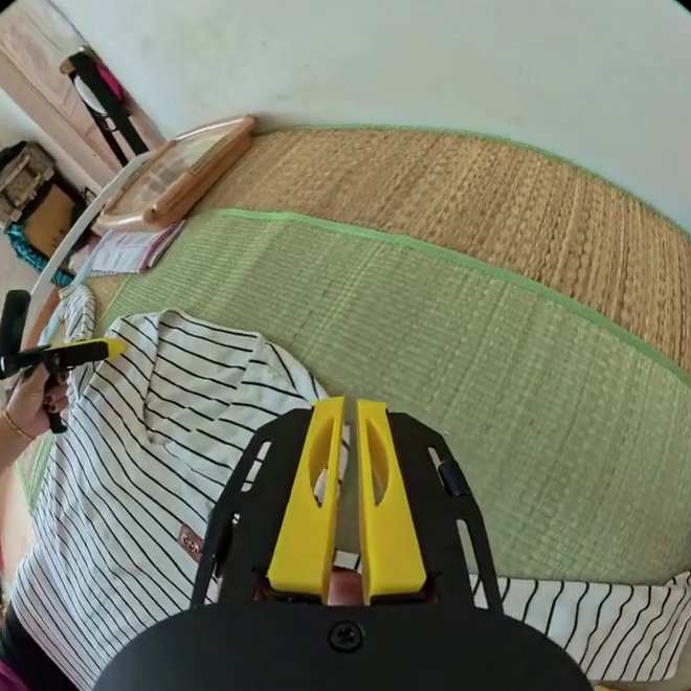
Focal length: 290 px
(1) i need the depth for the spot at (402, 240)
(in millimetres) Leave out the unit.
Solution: 382
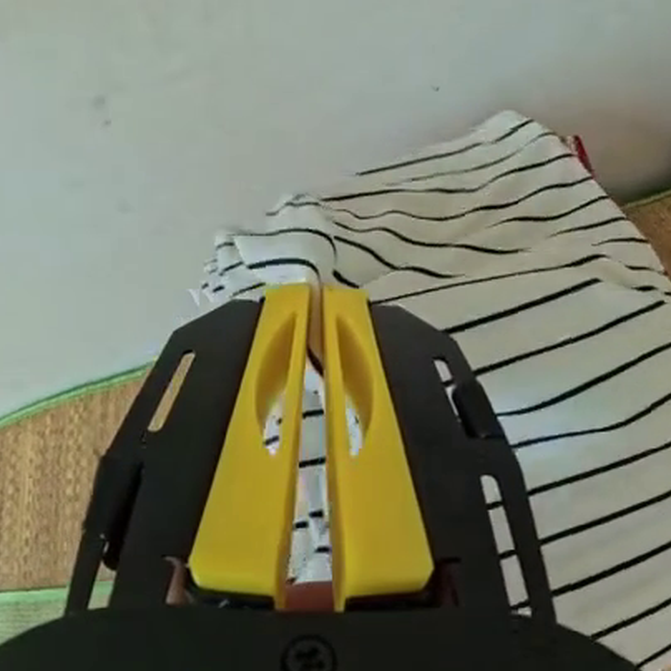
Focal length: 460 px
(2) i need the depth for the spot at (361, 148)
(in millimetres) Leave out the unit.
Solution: 522
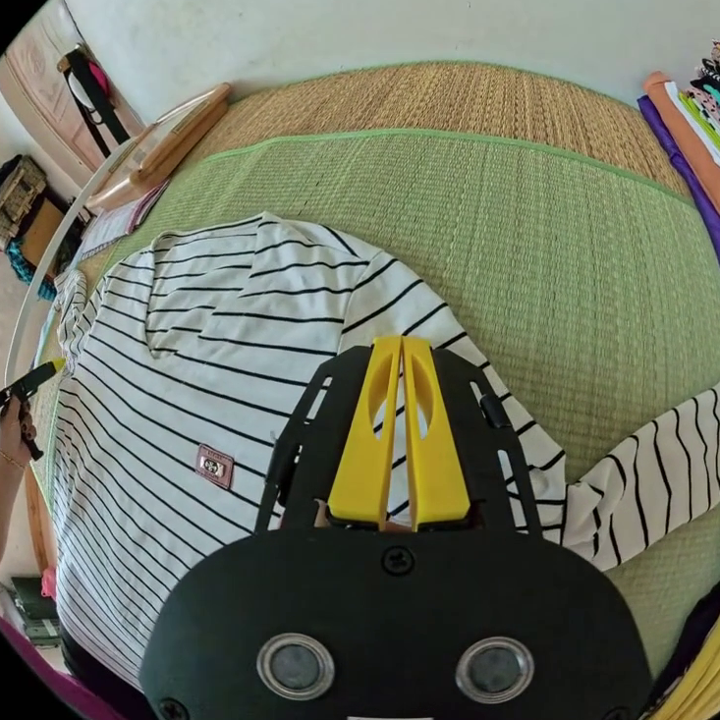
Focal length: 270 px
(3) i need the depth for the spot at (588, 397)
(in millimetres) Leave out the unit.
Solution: 166
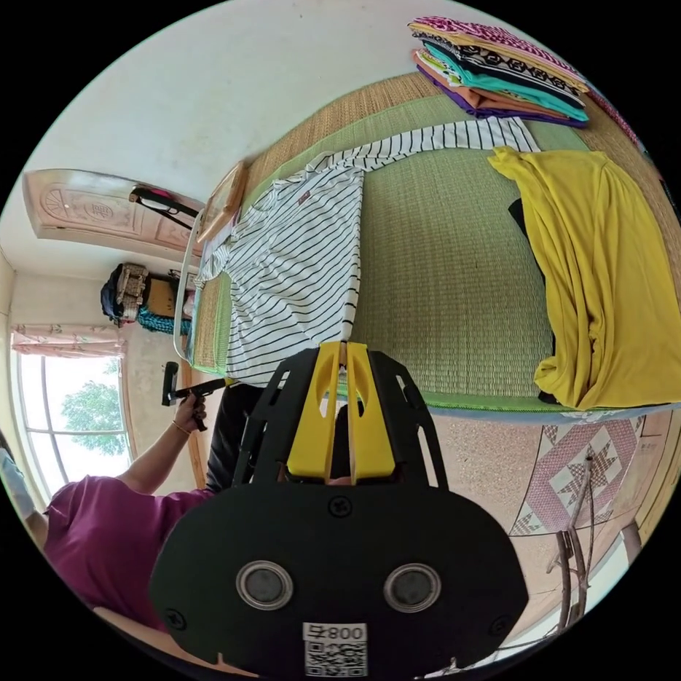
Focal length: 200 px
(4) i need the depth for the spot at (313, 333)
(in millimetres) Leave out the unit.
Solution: 439
